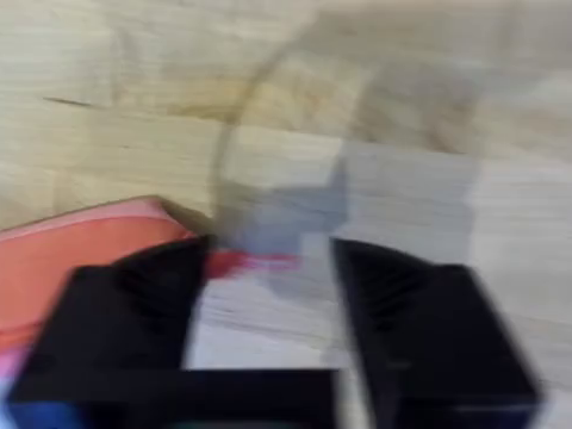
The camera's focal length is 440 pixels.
point column 237, row 204 depth value: 0.27 metres
point column 138, row 235 depth from viewpoint: 0.23 metres
point column 375, row 175 range from camera: 0.26 metres
point column 402, row 94 depth (from camera): 0.25 metres
point column 374, row 238 observed depth: 0.27 metres
lens-to-point column 241, row 192 distance: 0.27 metres
spatial distance point column 375, row 175 to point column 402, row 94: 0.05 metres
